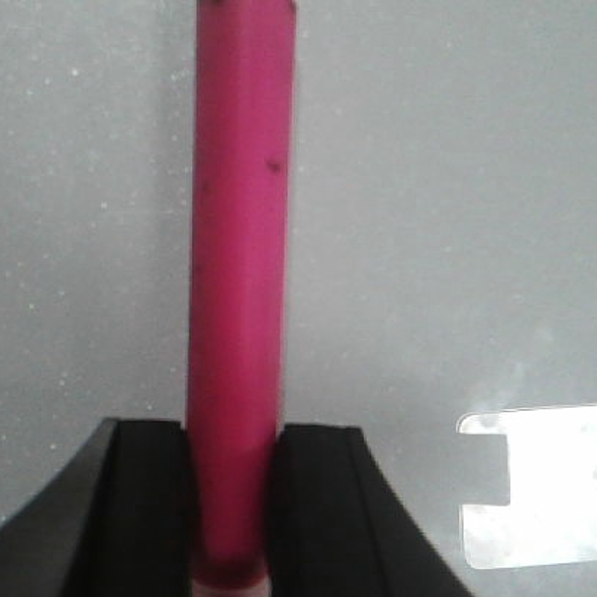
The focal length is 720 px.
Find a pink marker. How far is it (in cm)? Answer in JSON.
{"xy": [244, 35], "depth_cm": 9.3}
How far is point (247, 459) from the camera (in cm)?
10.7
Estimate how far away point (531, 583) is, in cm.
14.2
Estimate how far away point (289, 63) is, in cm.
9.7
